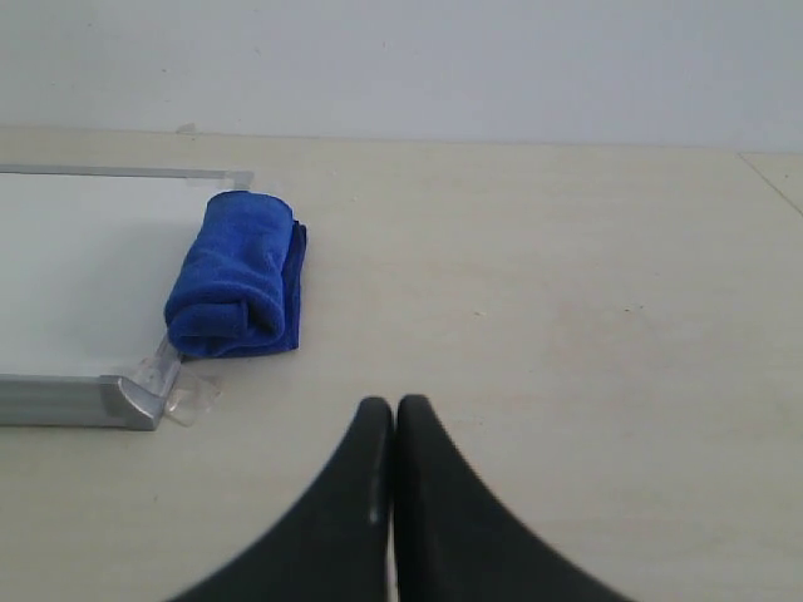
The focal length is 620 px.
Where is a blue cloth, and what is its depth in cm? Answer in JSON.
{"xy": [232, 306], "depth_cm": 36.5}
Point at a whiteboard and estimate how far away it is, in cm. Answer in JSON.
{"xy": [93, 245], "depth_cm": 48.0}
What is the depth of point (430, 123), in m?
0.646
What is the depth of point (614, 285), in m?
0.461
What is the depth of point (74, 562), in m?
0.279
